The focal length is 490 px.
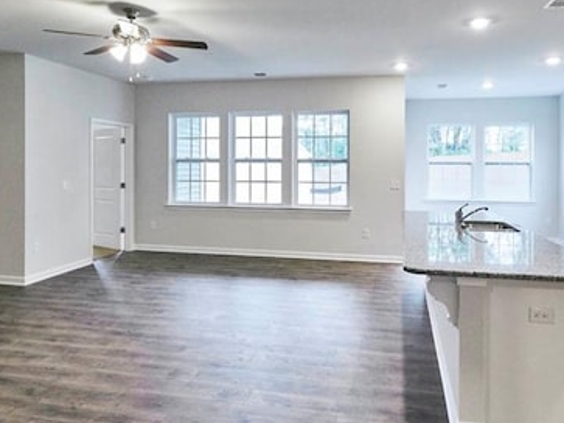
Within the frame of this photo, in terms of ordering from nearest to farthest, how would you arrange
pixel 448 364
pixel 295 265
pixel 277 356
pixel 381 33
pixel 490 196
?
pixel 448 364 < pixel 277 356 < pixel 381 33 < pixel 295 265 < pixel 490 196

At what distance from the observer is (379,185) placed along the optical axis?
701cm

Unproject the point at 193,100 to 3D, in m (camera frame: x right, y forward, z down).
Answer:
(-1.38, 7.74, -1.74)

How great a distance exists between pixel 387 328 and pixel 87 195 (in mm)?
4737

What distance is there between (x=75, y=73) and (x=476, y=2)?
509 centimetres

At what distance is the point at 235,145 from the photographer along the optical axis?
7757 millimetres

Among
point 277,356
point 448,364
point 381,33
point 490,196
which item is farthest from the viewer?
point 490,196

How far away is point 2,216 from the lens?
5.85 metres

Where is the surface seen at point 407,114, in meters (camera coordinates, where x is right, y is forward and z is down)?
(2.37, 9.08, -1.82)

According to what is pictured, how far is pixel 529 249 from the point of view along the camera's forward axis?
2.72 meters

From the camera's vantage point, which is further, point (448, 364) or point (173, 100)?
point (173, 100)

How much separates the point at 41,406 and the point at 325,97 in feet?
18.1

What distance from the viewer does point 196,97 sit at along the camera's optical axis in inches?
304

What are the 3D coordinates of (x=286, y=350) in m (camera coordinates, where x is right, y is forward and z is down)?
(0.04, 3.62, 1.03)

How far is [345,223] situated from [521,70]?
3118 mm

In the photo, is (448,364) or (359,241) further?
(359,241)

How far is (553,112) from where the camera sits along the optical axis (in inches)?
335

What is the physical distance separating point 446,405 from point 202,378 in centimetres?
149

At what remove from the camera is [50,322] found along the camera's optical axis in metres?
4.36

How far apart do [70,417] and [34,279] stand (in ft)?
12.2

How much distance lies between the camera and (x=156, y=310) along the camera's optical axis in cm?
471

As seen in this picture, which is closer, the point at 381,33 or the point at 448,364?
the point at 448,364

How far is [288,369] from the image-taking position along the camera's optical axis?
3278mm
